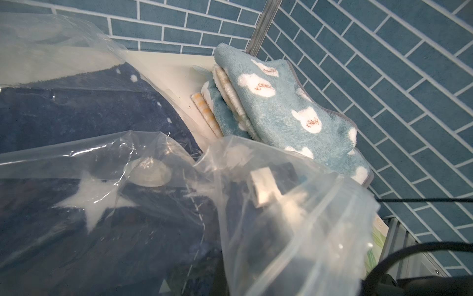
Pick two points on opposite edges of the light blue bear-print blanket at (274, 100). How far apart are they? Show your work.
True size ≈ 36.9 cm
Edge pixels: (216, 48), (367, 185)
Size in the image = √((367 − 216)² + (185 − 48)²) = 204 px
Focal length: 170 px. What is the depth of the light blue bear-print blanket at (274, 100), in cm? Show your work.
Depth = focal length × true size / size in the image = 170 × 36.9 / 204 = 30.8 cm
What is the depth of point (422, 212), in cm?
44.5
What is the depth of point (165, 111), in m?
0.293
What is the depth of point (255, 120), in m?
0.284
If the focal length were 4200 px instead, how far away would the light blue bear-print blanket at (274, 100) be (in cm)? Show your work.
Depth = focal length × true size / size in the image = 4200 × 36.9 / 204 = 759.7 cm
